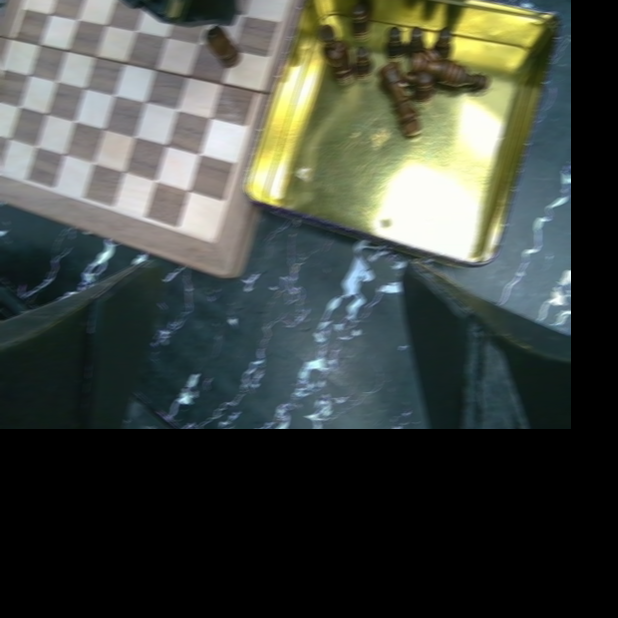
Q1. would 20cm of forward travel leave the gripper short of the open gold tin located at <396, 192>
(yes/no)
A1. no

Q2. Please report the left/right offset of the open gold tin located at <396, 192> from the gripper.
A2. right by 8.1cm

